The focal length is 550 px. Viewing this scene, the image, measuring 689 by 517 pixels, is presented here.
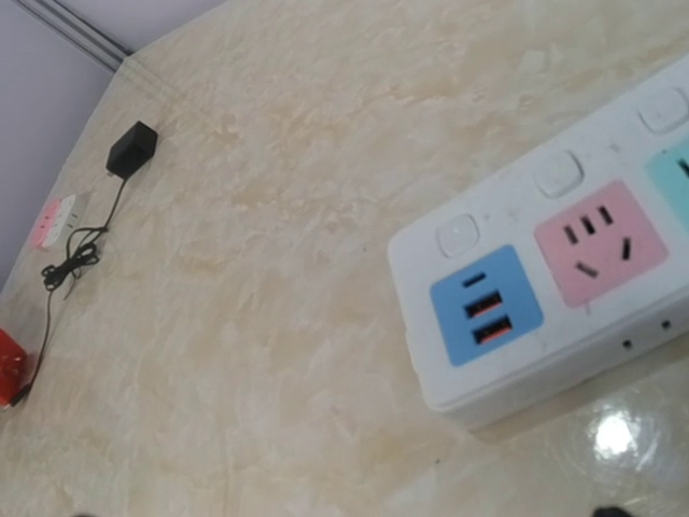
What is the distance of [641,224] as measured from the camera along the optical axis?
15.2 cm

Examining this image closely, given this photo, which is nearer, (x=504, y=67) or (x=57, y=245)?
(x=504, y=67)

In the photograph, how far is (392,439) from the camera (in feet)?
0.69

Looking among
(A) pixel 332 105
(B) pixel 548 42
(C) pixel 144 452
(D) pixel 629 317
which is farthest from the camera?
(A) pixel 332 105

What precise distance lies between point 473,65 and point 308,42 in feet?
0.58

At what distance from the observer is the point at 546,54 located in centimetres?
24.7

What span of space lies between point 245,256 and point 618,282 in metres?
0.23

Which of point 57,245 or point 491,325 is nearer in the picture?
point 491,325

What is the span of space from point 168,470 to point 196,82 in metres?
0.38

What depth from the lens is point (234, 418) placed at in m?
0.28

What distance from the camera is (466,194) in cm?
20.2

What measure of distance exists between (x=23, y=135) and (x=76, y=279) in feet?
1.27

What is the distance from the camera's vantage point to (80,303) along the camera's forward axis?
1.562ft

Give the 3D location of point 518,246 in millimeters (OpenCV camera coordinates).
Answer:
(59, -4, 177)

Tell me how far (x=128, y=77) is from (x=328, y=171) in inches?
21.47

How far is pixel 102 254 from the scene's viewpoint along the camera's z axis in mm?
489

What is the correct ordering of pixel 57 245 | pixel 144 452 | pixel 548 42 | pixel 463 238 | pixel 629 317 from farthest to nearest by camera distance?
pixel 57 245 → pixel 144 452 → pixel 548 42 → pixel 463 238 → pixel 629 317

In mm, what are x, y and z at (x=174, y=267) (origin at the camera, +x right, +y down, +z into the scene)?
(-118, 6, 385)

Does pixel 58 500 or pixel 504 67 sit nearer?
pixel 504 67

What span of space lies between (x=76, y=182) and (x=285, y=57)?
0.38 m

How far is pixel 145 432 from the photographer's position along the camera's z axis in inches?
12.63

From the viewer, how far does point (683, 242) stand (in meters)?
0.14

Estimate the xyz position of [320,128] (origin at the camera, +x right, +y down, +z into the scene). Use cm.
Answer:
(-1.2, -8.2, 34.2)
